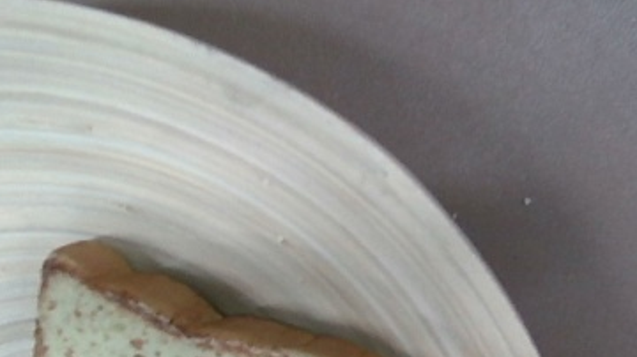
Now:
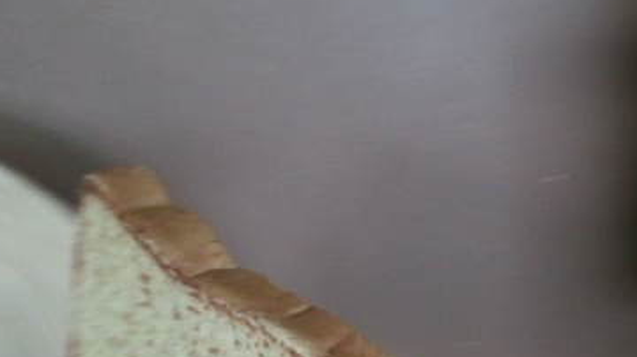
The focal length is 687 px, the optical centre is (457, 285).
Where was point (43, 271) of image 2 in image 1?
[335, 269]
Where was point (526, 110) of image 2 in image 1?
out of view
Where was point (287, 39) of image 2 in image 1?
out of view
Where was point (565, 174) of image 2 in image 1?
out of view
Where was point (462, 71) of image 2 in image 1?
out of view
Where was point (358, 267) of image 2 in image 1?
out of view
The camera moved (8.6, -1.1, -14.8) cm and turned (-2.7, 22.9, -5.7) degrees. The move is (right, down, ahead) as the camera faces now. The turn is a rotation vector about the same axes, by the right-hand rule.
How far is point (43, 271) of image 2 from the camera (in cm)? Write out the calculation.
Same point in image 1: (335, 269)
Lens distortion: small
Corrected for the turn = (335, 269) rotated by (2.7, -22.9, 5.7) degrees = (16, 201)
Parallax in y = 201 - 271 = -70 px
Pixels from centre = 201 - 285 = -84 px
Depth = (focal length · move down - pixels from centre · move ahead) / parallax = (687 · (-1.1) - (-84) · (-14.8)) / (-70) = (-755.7 - 1243.2) / (-70) = -1998.9 / (-70) = 28.6 cm
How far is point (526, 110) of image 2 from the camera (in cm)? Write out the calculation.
Same point in image 1: out of view, so can't triangulate
Estimated depth ≈ 37.5 cm
